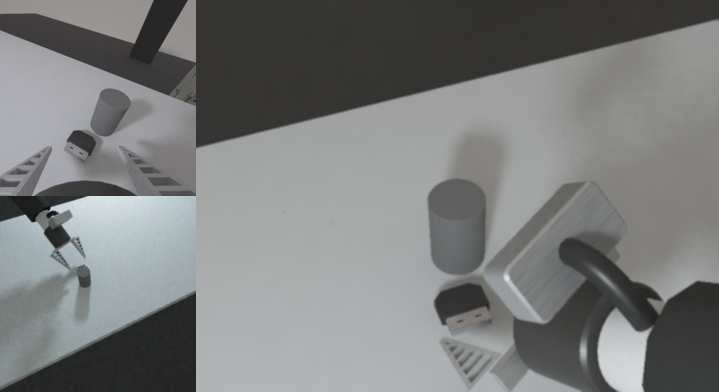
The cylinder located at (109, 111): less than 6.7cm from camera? No
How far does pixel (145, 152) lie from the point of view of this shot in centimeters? 17cm
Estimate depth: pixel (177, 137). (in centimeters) 21cm
